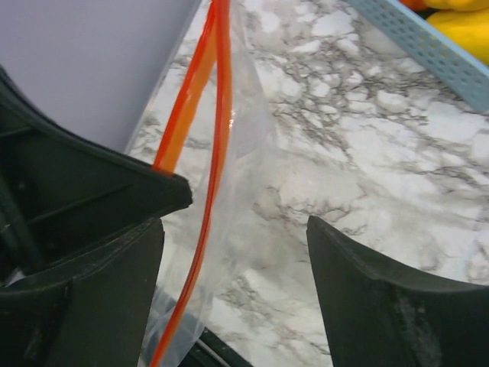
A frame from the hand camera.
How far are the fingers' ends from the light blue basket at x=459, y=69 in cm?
Approx. 28.3 cm.
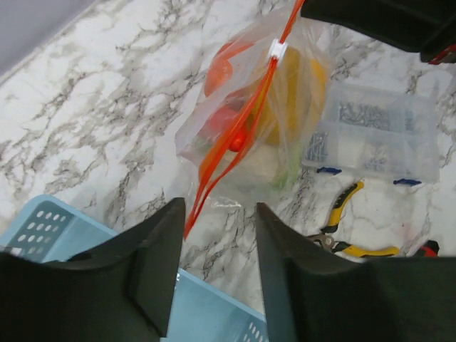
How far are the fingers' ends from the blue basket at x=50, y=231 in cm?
Approx. 29.0 cm.
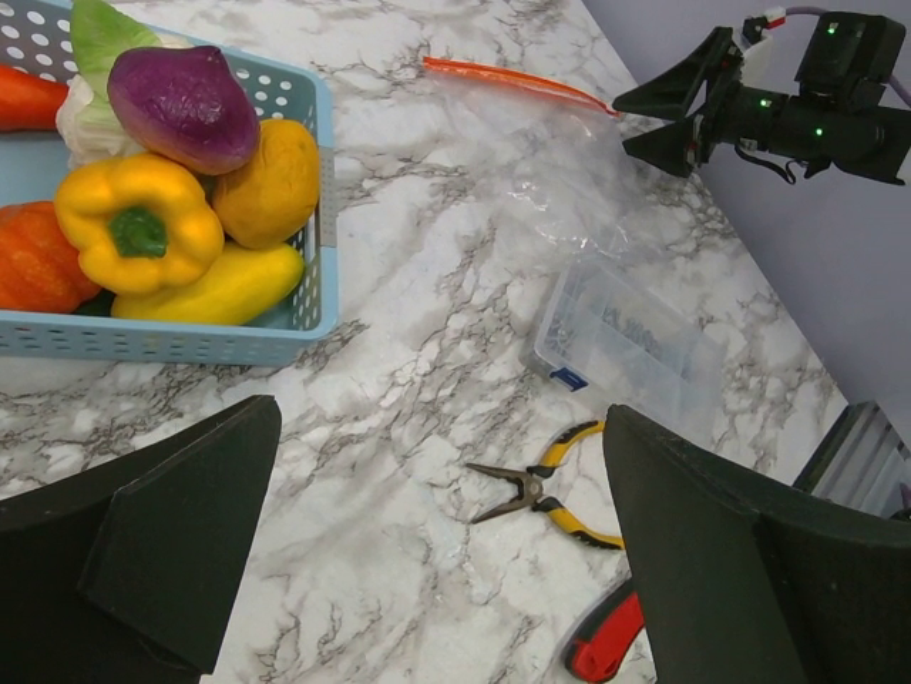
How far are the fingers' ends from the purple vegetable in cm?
Approx. 23.0 cm.
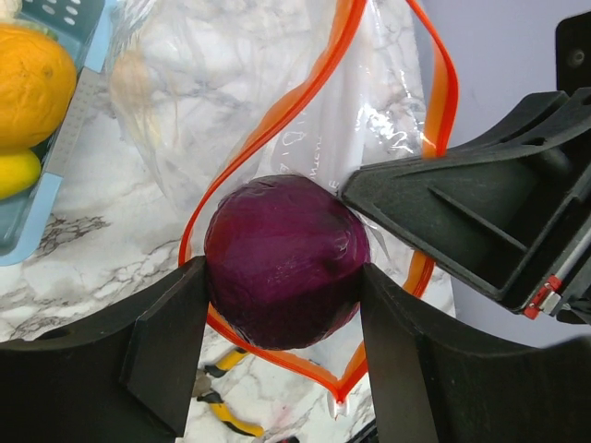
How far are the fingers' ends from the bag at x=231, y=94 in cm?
Approx. 32.3 cm.
